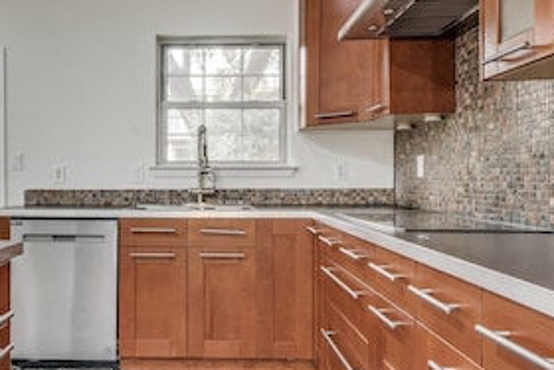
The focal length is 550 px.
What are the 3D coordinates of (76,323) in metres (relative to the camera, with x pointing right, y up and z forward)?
(-1.16, -0.80, 3.05)

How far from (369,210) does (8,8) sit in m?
2.71

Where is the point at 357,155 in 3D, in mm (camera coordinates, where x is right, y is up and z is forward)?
(502, 198, 3808)

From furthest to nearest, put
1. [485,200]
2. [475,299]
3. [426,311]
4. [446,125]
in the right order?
[446,125] → [485,200] → [426,311] → [475,299]

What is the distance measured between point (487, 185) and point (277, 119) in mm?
1630

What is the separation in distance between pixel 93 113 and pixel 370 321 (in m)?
2.43

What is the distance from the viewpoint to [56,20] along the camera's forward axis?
358 centimetres

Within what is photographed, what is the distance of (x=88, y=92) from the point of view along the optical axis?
3.61 meters

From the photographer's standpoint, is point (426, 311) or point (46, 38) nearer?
point (426, 311)

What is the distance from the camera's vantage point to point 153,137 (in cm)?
364

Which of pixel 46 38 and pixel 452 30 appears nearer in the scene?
pixel 452 30

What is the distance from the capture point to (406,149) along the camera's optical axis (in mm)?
3617

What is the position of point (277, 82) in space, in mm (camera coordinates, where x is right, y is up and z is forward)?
(-17, 704, 3827)

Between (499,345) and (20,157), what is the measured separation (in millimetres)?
3288

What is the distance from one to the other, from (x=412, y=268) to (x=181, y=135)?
2426mm

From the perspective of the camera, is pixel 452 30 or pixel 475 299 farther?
pixel 452 30

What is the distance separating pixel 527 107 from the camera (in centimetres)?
224

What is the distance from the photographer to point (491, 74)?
1826 mm

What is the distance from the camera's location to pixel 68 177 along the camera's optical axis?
3600mm

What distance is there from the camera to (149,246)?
10.0 ft

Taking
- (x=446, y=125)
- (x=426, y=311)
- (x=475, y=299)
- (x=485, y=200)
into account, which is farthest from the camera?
(x=446, y=125)

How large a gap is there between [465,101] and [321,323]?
1319 millimetres

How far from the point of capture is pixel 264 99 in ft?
12.5
